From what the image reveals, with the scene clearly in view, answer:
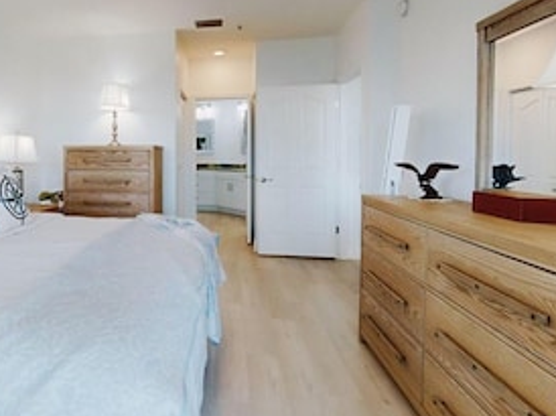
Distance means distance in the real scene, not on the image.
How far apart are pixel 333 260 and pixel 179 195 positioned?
1729mm

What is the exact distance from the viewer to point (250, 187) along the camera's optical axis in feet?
18.2

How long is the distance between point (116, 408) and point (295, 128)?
13.6 feet

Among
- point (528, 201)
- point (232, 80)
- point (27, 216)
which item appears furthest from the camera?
point (232, 80)

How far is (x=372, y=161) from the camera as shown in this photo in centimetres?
420

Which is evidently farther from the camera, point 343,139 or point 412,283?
point 343,139

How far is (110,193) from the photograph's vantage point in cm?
383

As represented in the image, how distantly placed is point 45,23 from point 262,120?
247 cm

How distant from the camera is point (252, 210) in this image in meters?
5.51

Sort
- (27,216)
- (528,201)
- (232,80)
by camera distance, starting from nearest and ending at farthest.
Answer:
(528,201) → (27,216) → (232,80)

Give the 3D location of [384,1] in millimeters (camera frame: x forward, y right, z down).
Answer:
(3834, 761, -1740)

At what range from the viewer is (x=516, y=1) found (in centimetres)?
235

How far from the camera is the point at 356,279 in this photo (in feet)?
14.3

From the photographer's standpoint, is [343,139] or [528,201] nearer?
[528,201]

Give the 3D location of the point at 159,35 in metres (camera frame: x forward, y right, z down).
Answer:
(4.10, -1.25, -1.79)

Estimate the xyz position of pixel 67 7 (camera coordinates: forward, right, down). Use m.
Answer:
(3.13, -1.79, -1.73)

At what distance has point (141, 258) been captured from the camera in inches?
66.8

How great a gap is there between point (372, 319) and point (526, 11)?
1633mm

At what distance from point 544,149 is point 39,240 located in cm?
225

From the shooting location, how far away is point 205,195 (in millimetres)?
8044

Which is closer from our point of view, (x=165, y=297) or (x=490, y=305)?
(x=165, y=297)

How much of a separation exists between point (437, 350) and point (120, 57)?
144 inches

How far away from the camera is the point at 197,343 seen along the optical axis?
4.46ft
